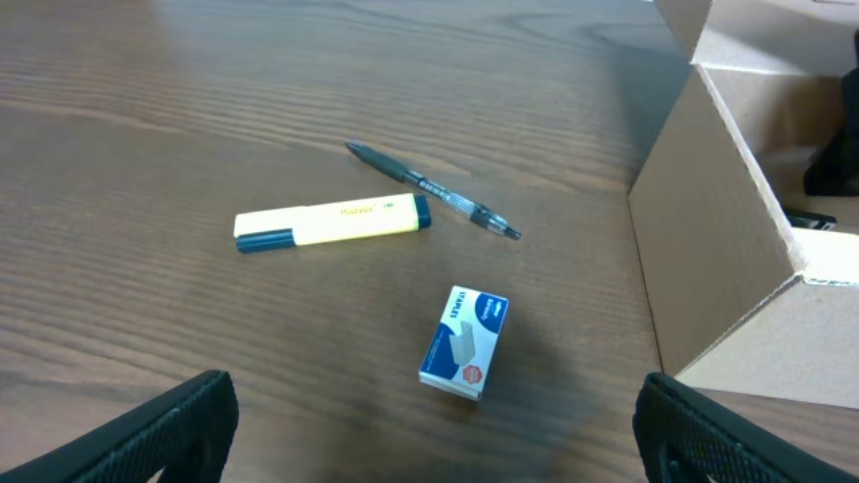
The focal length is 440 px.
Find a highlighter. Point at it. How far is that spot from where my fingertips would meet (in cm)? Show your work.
Where the fingertips would meet: pixel (428, 396), depth: about 9.5 cm
Highlighter: pixel (359, 219), depth: about 26.5 cm
Forward = object depth - fingertip depth = 26.5 - 9.5 = 17.0 cm
Right of the fingertips: about -4.4 cm
Down from the fingertips: about -4.7 cm
Total distance = sqrt(forward^2 + right^2 + down^2) = sqrt(17.0^2 + (-4.4)^2 + (-4.7)^2) = 18.2 cm
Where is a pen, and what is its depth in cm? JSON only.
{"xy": [485, 219], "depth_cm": 27.7}
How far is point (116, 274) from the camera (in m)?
0.25
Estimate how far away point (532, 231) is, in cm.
27.9
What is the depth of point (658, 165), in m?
0.26
